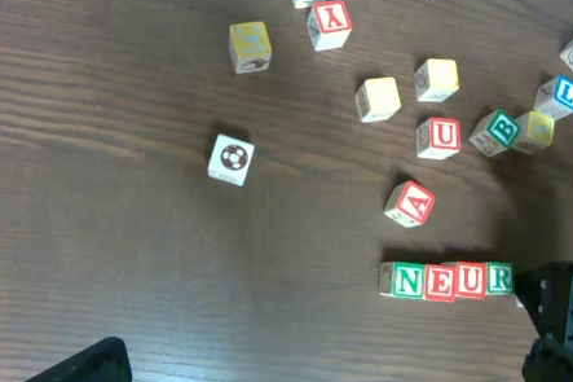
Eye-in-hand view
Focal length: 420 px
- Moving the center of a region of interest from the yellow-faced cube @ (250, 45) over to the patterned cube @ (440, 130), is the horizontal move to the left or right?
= right
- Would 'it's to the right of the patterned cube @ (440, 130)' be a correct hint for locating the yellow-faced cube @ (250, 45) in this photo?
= no
